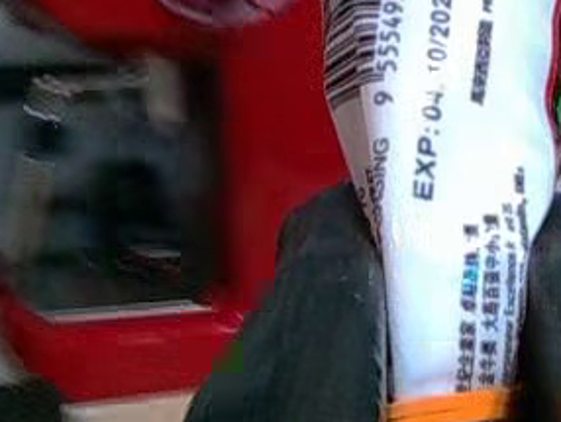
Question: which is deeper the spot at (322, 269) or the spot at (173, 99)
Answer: That's the spot at (173, 99).

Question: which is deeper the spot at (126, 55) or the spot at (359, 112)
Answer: That's the spot at (126, 55).

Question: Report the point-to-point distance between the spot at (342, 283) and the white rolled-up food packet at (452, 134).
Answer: Roughly 1.8cm in a straight line.

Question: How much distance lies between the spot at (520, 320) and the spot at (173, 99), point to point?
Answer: About 37.7cm.

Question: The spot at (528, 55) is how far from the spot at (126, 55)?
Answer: Roughly 32.7cm.

